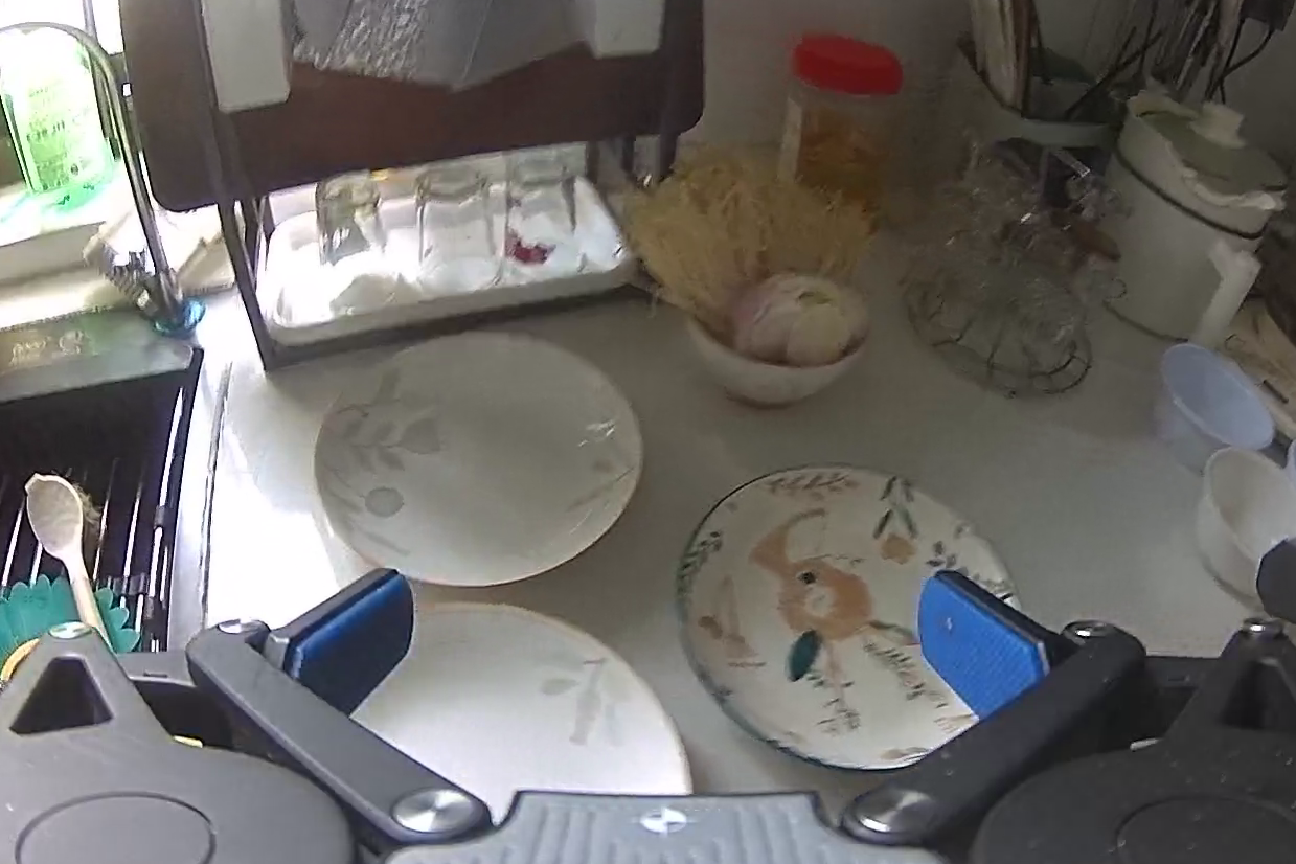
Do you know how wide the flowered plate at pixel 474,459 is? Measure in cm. 18 centimetres
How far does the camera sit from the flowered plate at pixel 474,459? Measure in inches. 18 inches
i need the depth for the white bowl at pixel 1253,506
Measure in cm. 47 centimetres
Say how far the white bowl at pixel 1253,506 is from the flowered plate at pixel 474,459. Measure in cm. 56 centimetres
